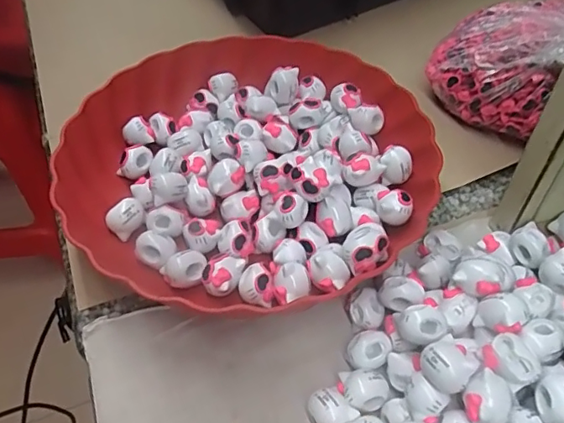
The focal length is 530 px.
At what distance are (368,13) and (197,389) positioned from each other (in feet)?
1.323

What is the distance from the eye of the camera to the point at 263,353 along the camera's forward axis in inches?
12.30

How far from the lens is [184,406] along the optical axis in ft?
0.968

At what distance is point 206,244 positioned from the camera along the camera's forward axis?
33.4 centimetres

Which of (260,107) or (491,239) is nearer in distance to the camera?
(491,239)

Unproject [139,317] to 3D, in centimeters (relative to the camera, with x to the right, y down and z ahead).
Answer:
(-8.5, 6.3, 31.9)

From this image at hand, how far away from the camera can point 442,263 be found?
12.78 inches

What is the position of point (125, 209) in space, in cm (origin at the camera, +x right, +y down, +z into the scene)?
(-10.2, -0.1, 34.8)

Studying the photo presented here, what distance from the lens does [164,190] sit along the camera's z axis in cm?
34.4

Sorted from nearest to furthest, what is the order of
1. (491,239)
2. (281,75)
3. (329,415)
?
1. (329,415)
2. (491,239)
3. (281,75)

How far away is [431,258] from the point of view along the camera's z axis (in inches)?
12.89

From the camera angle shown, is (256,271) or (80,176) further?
(80,176)

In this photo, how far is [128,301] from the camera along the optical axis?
0.330 m

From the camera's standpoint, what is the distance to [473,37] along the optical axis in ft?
1.394

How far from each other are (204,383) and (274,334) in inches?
1.93

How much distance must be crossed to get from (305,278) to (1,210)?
4.685 ft

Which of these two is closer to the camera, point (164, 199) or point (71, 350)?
point (164, 199)

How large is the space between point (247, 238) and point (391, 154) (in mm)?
112

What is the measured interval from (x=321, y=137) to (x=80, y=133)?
167 mm

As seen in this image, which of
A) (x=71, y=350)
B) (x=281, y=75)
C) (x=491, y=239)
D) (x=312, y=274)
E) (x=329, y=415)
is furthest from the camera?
(x=71, y=350)

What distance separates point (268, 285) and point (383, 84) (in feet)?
0.591

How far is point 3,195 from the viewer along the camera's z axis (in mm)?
1469

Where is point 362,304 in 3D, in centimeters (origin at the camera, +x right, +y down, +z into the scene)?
(4.7, 5.4, 31.3)
